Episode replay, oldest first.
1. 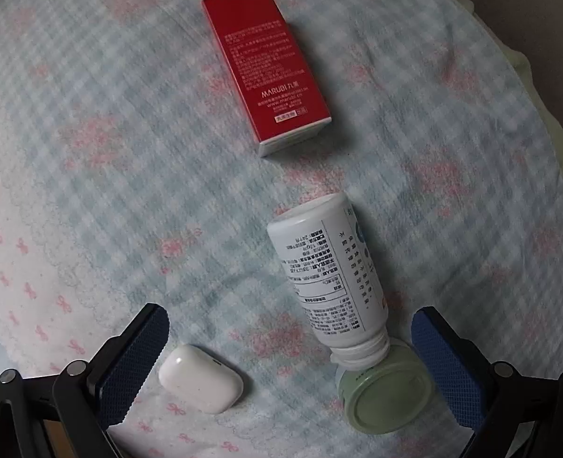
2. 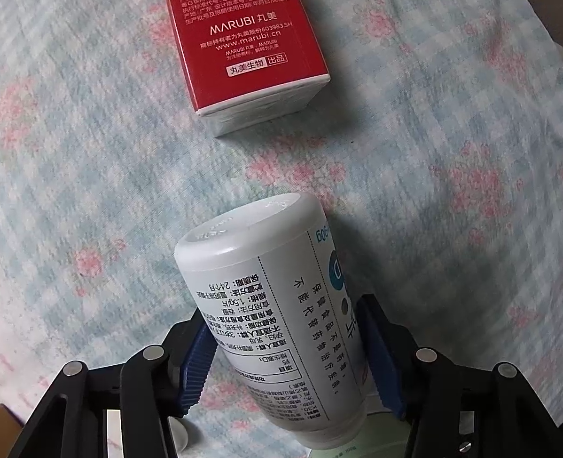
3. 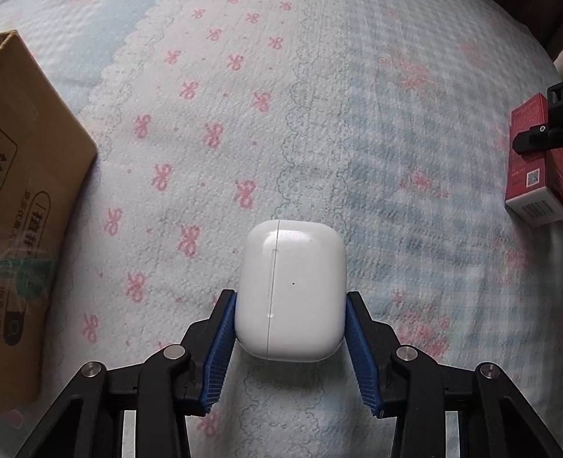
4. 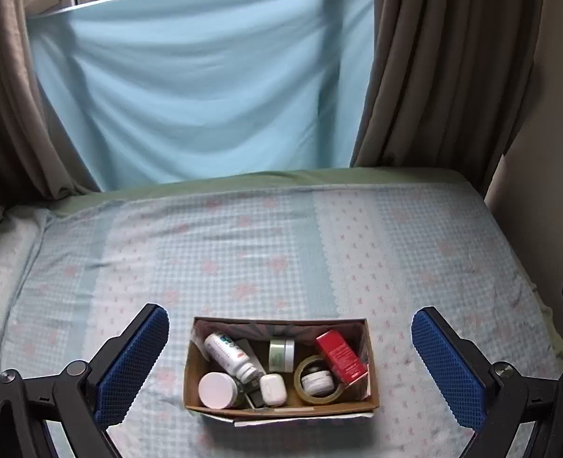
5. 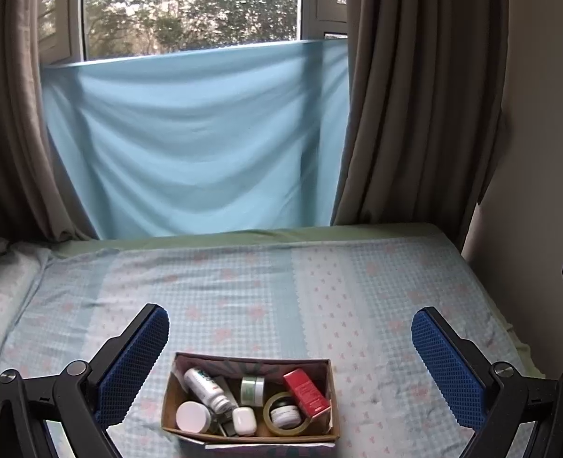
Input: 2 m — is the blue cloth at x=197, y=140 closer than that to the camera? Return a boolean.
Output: True
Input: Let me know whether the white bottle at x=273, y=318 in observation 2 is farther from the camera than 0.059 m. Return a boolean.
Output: True
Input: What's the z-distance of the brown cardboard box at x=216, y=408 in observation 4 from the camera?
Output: 0.426 m.
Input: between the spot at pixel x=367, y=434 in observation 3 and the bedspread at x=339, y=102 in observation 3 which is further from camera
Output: The bedspread at x=339, y=102 in observation 3.
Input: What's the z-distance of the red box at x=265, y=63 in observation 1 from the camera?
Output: 0.140 m.
